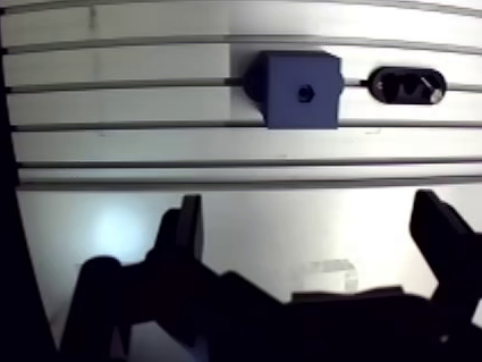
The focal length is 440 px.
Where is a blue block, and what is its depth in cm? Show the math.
Location: (292, 80)
Edges: (293, 51), (293, 128)
Apparent span = 128 − 51 = 77 px
Real span ≈ 7.9 cm
Depth = focal length × real span ÷ apparent span = 440 × 7.9 ÷ 77 = 45.1 cm
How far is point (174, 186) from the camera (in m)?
0.530
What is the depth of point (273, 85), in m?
0.430
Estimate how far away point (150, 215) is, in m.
0.535
